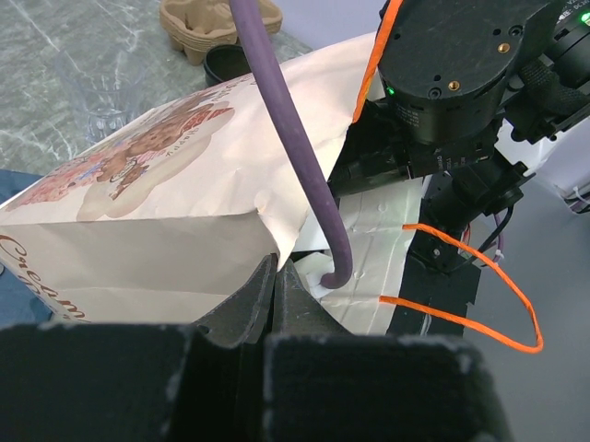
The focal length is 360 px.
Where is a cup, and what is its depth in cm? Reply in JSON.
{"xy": [101, 77], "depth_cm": 49.2}
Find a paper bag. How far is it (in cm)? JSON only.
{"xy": [148, 227], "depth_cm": 16.0}
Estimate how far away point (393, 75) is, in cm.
14.7
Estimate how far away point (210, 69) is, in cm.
44.3
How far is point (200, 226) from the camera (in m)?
0.151
